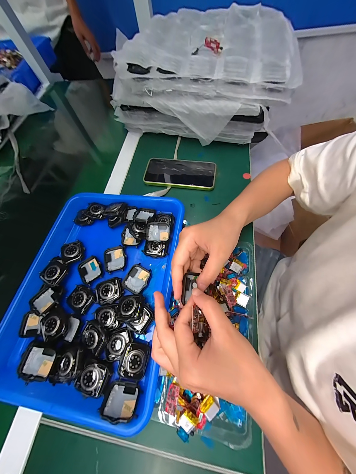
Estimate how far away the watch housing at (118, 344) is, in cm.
22.6
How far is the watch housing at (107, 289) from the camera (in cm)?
25.9
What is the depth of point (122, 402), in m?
0.198
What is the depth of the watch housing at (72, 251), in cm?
28.9
